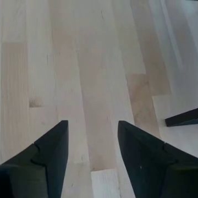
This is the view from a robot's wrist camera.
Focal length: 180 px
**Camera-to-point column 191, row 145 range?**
36.2 centimeters

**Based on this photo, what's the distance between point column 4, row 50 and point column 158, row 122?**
32.0 centimeters

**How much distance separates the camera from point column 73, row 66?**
34.0 centimeters

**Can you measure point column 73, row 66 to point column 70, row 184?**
20.7 centimeters

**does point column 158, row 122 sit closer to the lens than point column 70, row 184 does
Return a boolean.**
false

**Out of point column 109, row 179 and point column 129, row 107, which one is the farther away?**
point column 129, row 107

